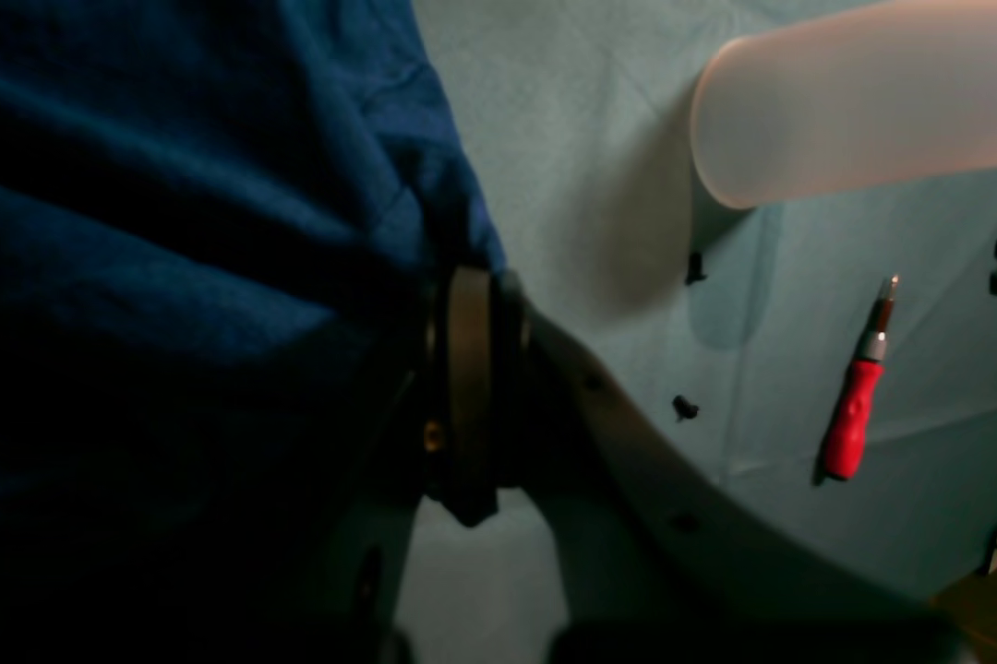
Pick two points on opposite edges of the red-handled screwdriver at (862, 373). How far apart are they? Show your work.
Physical size ~ 14.8 cm
Edges: (837, 477), (885, 281)
Size in the image = sqrt((885 - 837)**2 + (477 - 281)**2) = 202 px
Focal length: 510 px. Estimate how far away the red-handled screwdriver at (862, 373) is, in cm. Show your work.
Distance = focal length * physical size / size in the image = 510 * 14.8 / 202 = 37.4 cm
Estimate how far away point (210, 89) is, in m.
0.139
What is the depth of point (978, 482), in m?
0.549
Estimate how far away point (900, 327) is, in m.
0.395
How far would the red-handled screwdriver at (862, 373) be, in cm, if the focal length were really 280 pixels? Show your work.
Distance = focal length * physical size / size in the image = 280 * 14.8 / 202 = 20.5 cm
